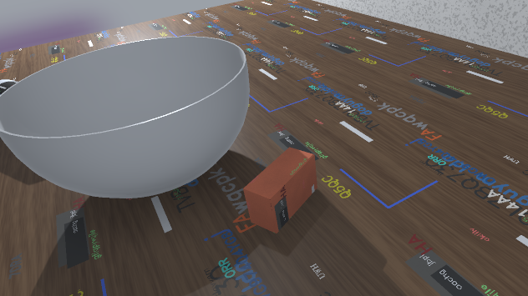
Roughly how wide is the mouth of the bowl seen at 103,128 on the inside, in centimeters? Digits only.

17.6

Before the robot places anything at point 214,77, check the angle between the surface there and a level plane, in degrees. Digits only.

69

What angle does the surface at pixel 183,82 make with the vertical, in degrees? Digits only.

23

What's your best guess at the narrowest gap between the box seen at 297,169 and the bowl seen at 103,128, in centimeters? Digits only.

3.6

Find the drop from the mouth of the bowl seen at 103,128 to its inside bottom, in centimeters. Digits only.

7.9

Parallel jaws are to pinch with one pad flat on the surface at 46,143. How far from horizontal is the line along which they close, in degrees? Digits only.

1

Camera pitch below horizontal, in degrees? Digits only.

33

